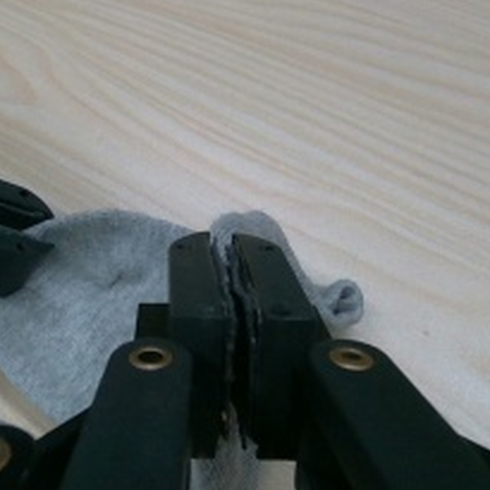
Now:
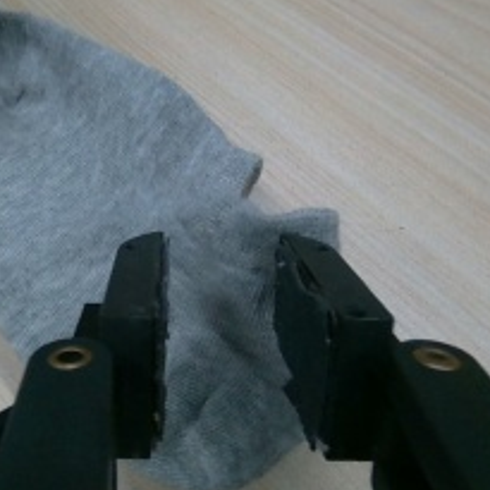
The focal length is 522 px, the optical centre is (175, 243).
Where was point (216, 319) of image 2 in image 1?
out of view
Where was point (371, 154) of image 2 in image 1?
hidden
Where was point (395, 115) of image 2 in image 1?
hidden
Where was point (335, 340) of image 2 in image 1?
on the gripper
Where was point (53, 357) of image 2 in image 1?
on the gripper
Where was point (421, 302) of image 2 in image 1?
out of view
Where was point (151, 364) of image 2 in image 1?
on the gripper
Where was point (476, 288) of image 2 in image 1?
out of view
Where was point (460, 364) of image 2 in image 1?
on the gripper
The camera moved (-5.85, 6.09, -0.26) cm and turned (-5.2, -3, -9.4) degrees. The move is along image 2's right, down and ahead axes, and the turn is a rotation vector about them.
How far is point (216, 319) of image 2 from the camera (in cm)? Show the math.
Match in image 1: out of view, so can't triangulate
Depth by eye ≈ 11.1 cm
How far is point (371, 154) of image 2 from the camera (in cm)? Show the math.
Match in image 1: hidden, so can't triangulate
Depth by eye ≈ 16.3 cm
